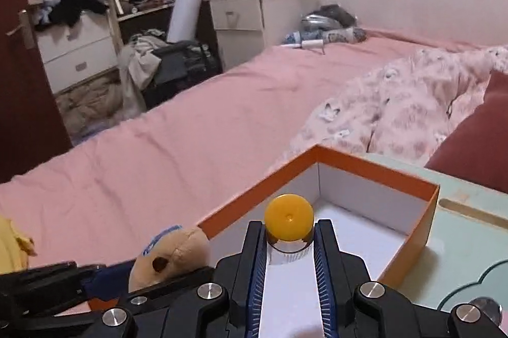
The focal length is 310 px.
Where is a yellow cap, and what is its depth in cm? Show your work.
Position in the image: (287, 216)
Edges: (264, 218), (313, 218)
Size in the image = 313 - 264 = 49 px
Physical size ≈ 1.7 cm
Depth = focal length · physical size / size in the image = 310 · 1.7 / 49 = 10.8 cm
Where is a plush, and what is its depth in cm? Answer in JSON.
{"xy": [180, 250], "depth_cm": 13.2}
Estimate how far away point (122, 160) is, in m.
0.722
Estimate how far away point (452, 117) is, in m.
0.656
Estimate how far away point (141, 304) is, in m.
0.100
